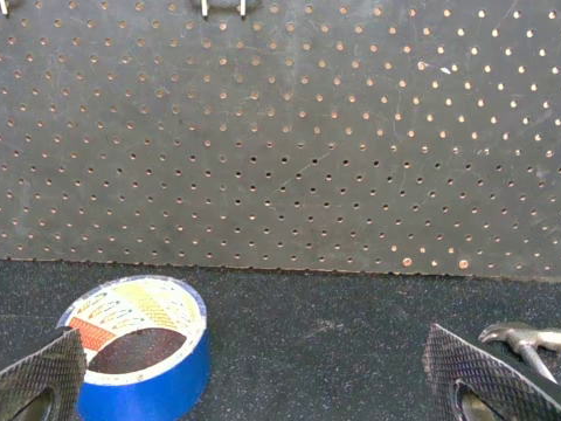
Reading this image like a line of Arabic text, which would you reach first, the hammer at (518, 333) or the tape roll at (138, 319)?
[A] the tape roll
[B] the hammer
B
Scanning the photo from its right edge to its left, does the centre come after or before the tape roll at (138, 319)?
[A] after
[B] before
B
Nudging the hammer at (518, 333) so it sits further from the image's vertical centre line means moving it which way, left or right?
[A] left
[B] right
B
